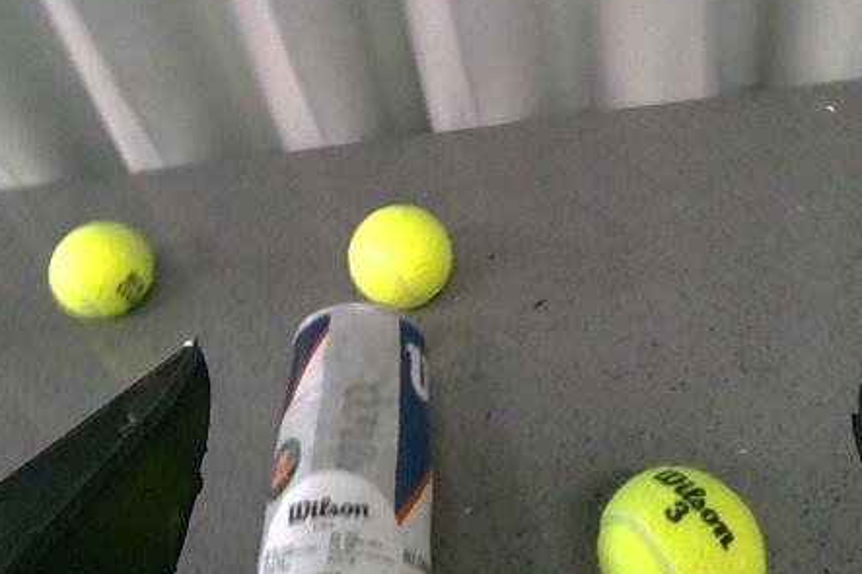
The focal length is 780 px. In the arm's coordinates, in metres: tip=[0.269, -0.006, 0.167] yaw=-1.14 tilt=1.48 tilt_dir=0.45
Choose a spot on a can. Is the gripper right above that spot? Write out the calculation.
Can: pixel (351, 485)
Where the gripper would land: below the picture
Error right in the picture ~ -0.100 m
Error up in the picture ~ 0.128 m
Picture right, in the arm's axes = (cos(yaw), sin(yaw)) = (cos(-1.14), sin(-1.14)) = (0.418, -0.909)
Picture up, in the arm's axes = (-sin(yaw), cos(yaw)) = (0.909, 0.418)
Move = error right * picture right + error up * picture up = -0.100 * (0.418, -0.909) + 0.128 * (0.909, 0.418) = (0.075, 0.144) m
New position = tip + move = (0.269, -0.006) + (0.075, 0.144) = (0.344, 0.138) m
Length of the move = sqrt(0.075**2 + 0.144**2) = 0.162 m
Lined up (within 0.02 m)? 0.162 >= 0.02, so no
